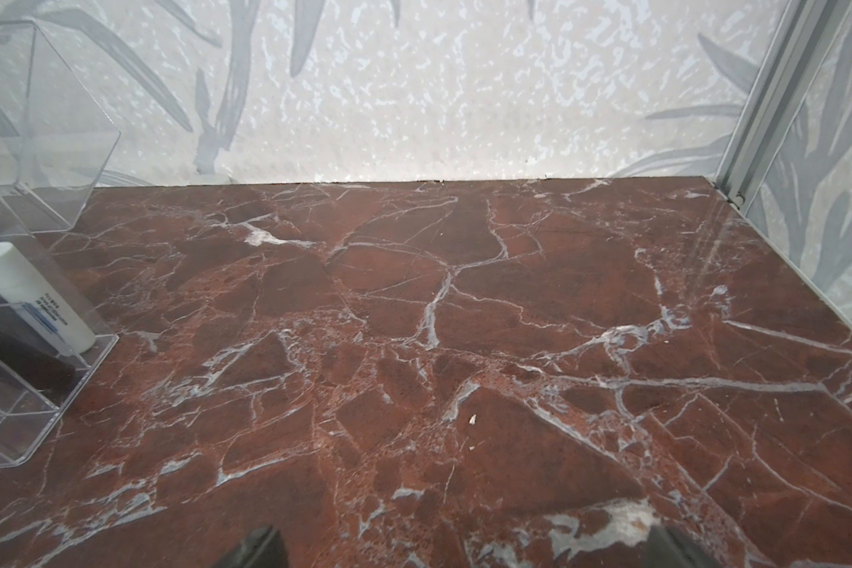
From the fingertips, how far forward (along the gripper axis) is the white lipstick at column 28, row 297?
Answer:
13.2 centimetres.
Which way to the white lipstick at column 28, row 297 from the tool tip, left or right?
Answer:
Left.
